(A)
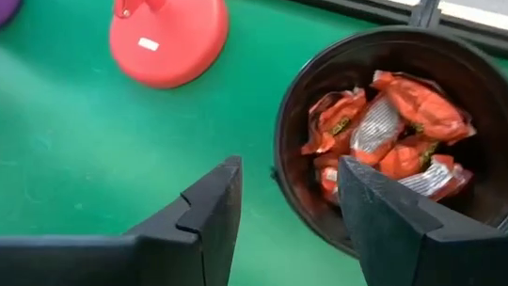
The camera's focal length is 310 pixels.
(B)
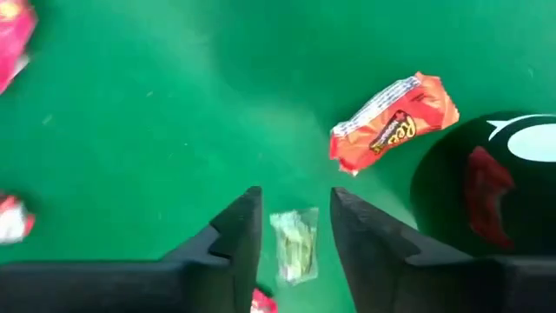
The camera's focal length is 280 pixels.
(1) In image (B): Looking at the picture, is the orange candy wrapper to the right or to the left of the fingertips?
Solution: Right.
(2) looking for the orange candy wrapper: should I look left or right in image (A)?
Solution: Right.
